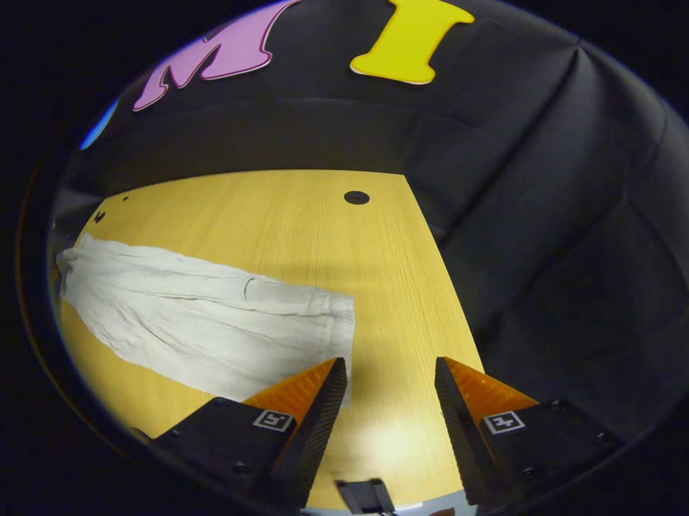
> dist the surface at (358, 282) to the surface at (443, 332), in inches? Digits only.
6
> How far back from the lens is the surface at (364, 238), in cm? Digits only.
42
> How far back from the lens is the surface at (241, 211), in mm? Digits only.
434
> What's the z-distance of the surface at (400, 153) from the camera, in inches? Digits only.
19
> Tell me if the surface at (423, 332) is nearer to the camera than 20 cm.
No.
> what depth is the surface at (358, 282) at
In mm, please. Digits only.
344
